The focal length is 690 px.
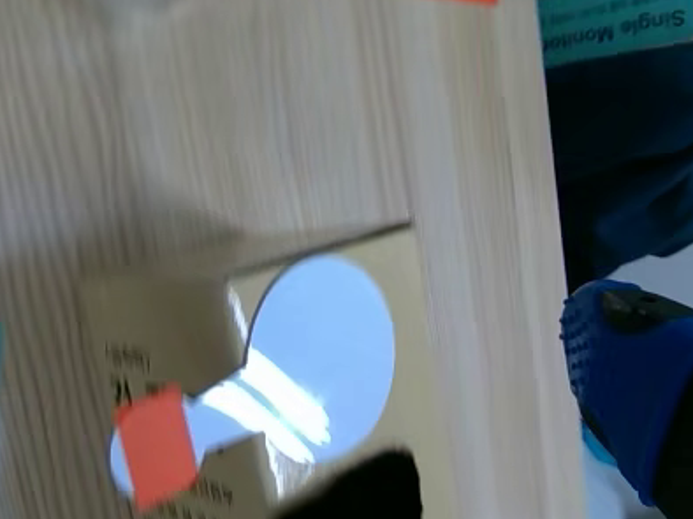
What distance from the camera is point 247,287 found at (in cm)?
21.8

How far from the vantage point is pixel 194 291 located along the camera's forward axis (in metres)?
0.219

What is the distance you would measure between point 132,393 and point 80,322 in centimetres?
4.1

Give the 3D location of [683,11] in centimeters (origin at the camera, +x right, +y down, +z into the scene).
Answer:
(27.8, -20.5, 57.2)

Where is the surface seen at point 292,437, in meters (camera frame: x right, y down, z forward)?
(-0.018, 0.059, 0.227)

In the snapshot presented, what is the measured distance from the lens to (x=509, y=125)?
530mm

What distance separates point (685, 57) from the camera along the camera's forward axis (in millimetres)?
562

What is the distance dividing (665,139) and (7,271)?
0.525 meters

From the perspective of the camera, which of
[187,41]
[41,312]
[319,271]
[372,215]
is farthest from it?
[372,215]

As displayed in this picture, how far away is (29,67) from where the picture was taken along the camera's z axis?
10.71 inches

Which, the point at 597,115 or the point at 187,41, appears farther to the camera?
the point at 597,115

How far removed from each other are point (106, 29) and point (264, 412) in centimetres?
18.2

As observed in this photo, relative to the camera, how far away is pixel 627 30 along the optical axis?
0.597 meters

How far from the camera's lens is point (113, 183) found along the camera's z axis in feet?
0.972

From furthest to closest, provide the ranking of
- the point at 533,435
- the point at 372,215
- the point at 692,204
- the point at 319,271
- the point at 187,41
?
the point at 692,204
the point at 533,435
the point at 372,215
the point at 187,41
the point at 319,271

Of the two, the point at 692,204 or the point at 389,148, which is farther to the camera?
the point at 692,204

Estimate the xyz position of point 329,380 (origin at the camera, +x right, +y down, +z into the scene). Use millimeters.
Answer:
(-6, 43, 240)

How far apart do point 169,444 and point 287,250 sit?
8.1 centimetres

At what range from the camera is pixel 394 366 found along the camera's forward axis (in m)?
0.265

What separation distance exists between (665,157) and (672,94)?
59 millimetres

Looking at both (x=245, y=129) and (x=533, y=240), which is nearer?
(x=245, y=129)

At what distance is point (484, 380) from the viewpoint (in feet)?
1.637
